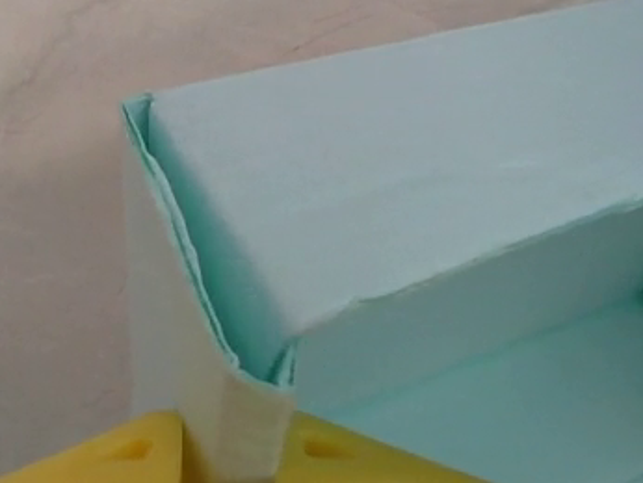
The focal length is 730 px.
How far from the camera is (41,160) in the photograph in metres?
0.21

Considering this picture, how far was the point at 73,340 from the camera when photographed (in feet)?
0.60

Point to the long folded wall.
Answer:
(454, 166)

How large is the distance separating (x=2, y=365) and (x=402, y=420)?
100mm

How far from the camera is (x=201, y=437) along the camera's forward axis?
8.1 cm

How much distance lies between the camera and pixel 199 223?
0.08 metres

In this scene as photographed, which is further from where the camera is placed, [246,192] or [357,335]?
[357,335]

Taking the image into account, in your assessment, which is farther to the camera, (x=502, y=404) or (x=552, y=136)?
(x=502, y=404)

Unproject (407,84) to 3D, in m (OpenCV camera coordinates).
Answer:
(0.011, -0.021, 0.098)

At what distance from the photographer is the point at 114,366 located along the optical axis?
181 millimetres

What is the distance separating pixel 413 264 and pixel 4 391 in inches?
5.23

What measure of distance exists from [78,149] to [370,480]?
166 mm

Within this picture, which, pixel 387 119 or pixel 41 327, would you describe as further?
pixel 41 327

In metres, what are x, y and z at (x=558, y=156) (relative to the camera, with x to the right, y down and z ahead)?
(0.029, -0.010, 0.093)

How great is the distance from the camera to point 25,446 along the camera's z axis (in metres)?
0.17

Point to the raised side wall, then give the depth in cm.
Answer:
(227, 444), 7.5 cm

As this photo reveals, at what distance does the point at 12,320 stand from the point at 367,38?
15.6cm

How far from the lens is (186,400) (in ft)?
0.28

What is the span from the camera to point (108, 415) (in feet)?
0.57
